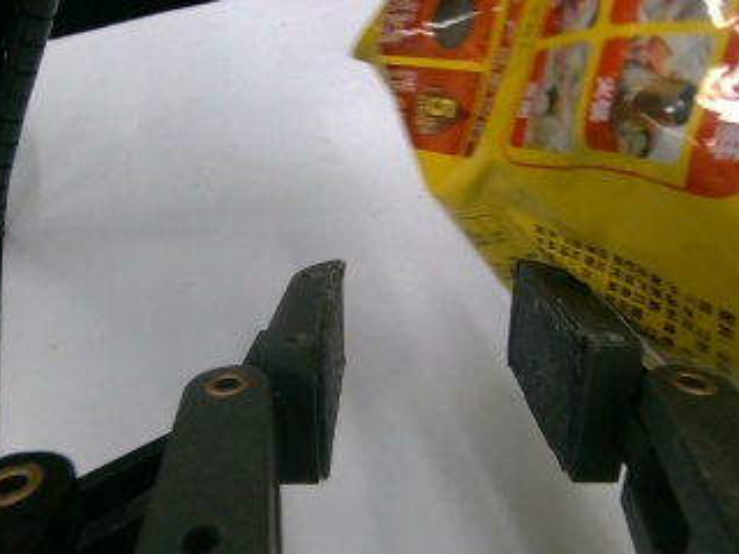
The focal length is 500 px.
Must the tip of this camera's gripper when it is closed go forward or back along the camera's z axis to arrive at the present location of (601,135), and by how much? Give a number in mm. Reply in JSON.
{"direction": "back", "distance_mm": 23}

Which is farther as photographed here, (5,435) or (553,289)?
(5,435)

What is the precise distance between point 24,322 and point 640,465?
230 millimetres

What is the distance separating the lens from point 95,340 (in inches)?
8.00

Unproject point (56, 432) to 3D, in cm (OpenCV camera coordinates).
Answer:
(-11.1, 5.5, 18.1)

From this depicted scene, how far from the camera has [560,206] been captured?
0.09m

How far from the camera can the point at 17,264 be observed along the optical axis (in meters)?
0.23

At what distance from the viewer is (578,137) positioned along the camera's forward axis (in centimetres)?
9.3

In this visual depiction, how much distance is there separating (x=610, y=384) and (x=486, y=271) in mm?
137

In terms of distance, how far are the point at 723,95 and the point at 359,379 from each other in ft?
0.46

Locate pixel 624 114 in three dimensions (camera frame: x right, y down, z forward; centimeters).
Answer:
(4.4, -2.8, 8.5)

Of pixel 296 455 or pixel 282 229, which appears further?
pixel 282 229

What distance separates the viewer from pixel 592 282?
0.279ft

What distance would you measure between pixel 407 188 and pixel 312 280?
0.15 m

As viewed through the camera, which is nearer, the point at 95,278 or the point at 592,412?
the point at 592,412

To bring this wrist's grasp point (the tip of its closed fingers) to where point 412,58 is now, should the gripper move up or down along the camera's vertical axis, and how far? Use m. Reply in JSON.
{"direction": "up", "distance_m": 0.061}

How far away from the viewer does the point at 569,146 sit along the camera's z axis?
95 mm

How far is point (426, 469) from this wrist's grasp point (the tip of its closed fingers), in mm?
76

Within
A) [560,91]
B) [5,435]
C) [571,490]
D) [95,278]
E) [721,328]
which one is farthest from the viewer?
[95,278]

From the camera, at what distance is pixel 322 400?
0.08 meters

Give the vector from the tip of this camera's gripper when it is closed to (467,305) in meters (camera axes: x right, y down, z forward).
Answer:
(0.026, 0.005, 0.086)

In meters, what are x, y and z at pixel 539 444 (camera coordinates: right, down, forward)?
(0.056, 0.056, 0.164)

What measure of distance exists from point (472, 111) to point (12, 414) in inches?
7.52

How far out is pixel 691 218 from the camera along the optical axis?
0.08 meters

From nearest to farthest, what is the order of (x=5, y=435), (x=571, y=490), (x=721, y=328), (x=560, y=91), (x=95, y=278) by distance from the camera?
(x=721, y=328), (x=560, y=91), (x=571, y=490), (x=5, y=435), (x=95, y=278)

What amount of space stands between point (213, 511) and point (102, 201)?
0.24 metres

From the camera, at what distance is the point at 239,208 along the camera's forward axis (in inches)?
9.45
